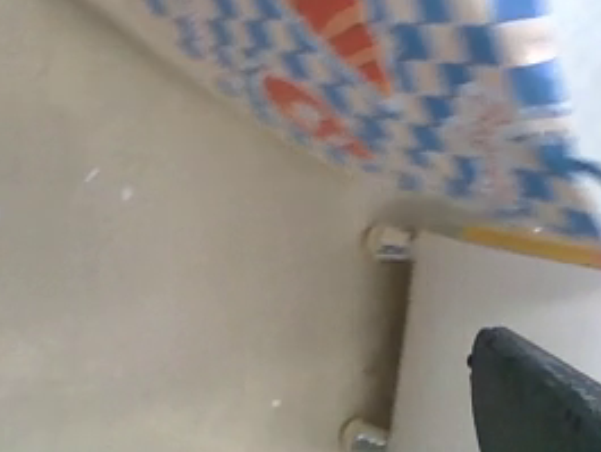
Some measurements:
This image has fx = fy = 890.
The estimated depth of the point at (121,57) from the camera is 43.8 centimetres.
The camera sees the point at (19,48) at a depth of 40.4 centimetres.
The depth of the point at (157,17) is 33.7 centimetres.
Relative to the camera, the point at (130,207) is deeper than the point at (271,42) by 16.7 centimetres.
